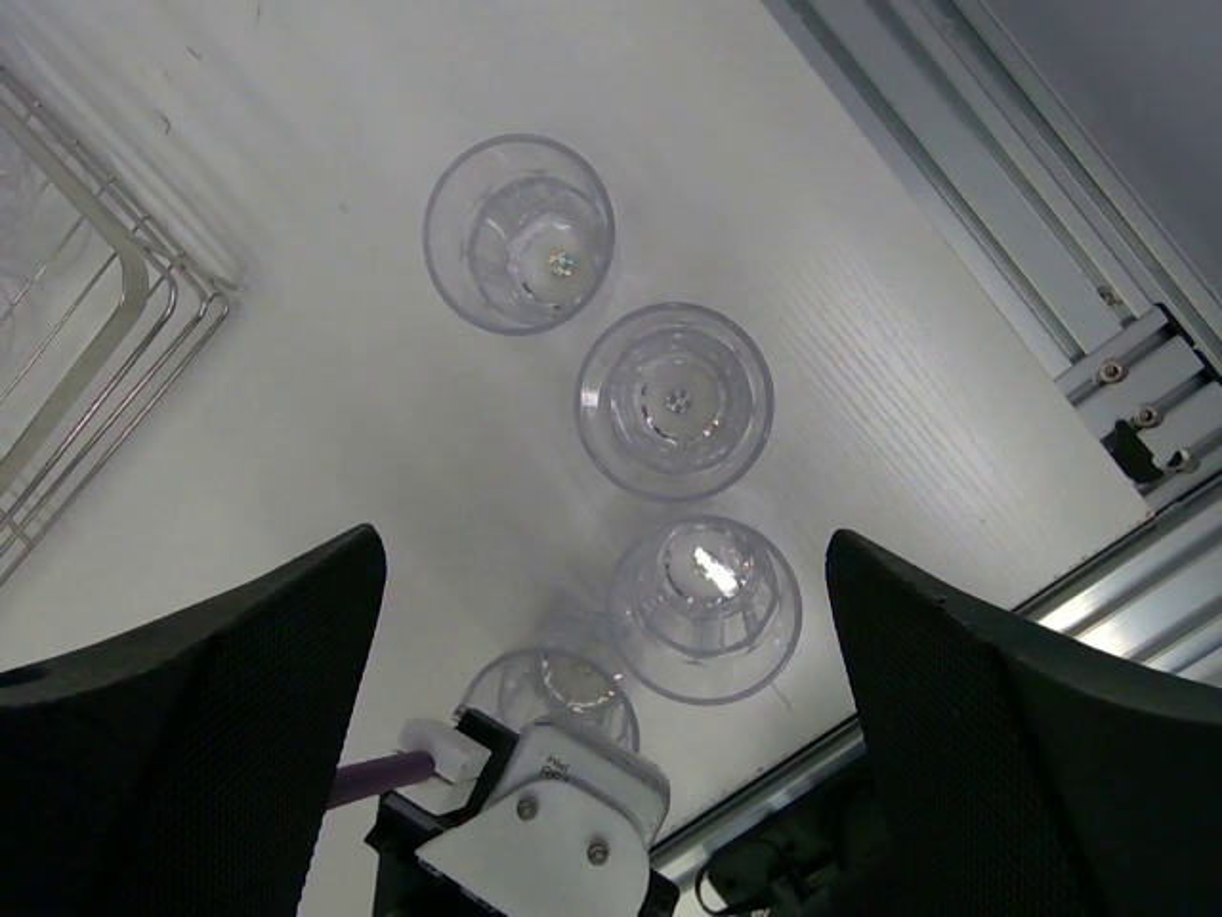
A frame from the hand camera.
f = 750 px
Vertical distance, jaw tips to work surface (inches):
10.0
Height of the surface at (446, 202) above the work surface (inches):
2.9
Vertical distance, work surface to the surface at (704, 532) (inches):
0.0
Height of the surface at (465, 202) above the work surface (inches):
2.5
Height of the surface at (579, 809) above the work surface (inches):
9.2
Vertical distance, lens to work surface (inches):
15.7
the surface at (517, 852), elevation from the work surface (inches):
9.3
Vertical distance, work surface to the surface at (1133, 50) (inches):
0.9
